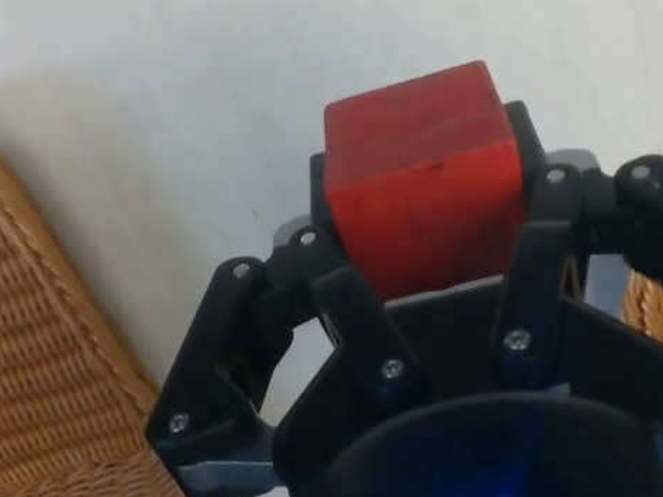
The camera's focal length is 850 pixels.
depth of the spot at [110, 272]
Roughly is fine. Approximately 19 inches.
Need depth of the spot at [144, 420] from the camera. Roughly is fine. Approximately 21 inches.
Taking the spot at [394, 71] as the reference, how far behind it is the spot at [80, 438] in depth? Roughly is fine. Approximately 5 inches.
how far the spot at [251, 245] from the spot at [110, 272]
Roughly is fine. Approximately 3 inches.
